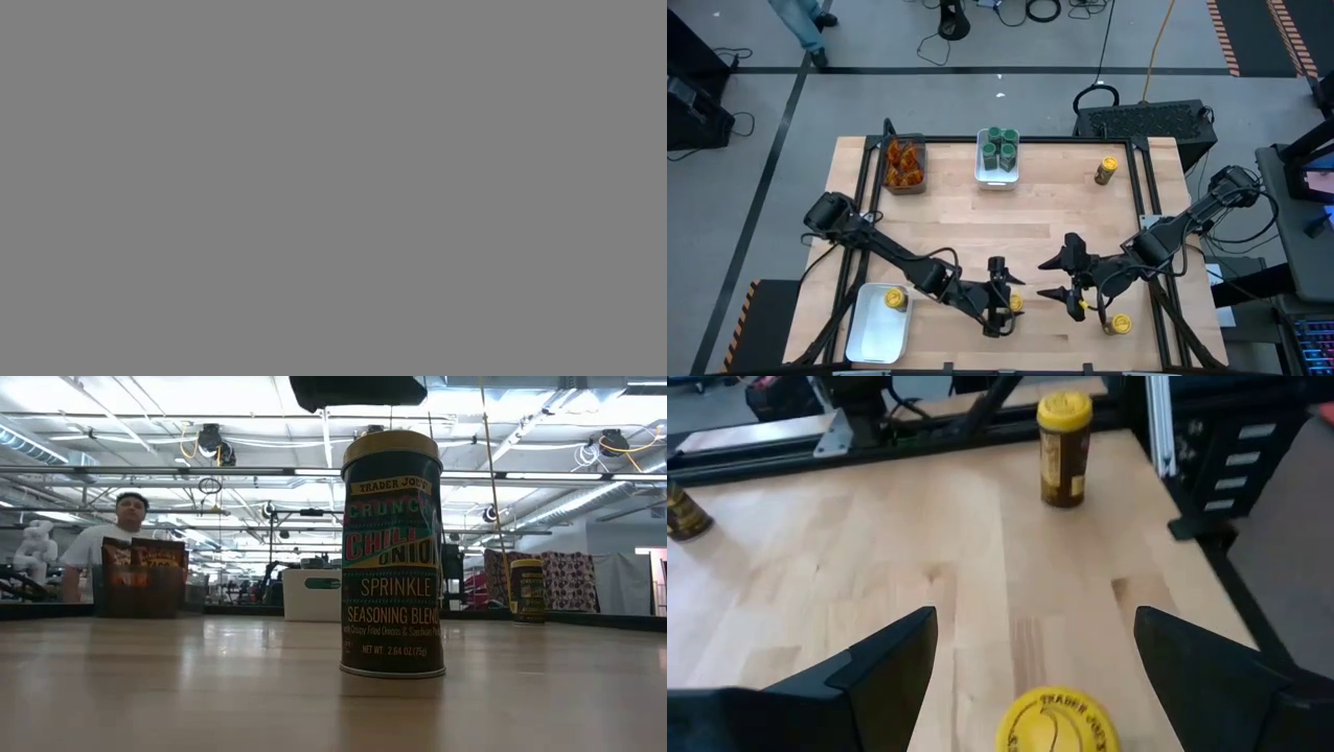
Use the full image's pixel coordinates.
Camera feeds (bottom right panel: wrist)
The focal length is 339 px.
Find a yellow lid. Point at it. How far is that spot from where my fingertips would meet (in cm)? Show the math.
Where the fingertips would meet: pixel (1034, 626), depth ≈ 11.0 cm
Yellow lid: pixel (1058, 721), depth ≈ 13.3 cm
Forward = object depth - fingertip depth = 13.3 - 11.0 = 2.3 cm
Right of the fingertips ≈ 1.2 cm
Down from the fingertips ≈ 4.2 cm
Distance = √(forward² + right² + down²) = √(2.3² + 1.2² + 4.2²) = 4.9 cm
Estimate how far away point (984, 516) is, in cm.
38.2
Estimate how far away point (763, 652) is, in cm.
29.8
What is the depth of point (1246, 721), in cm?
6.4
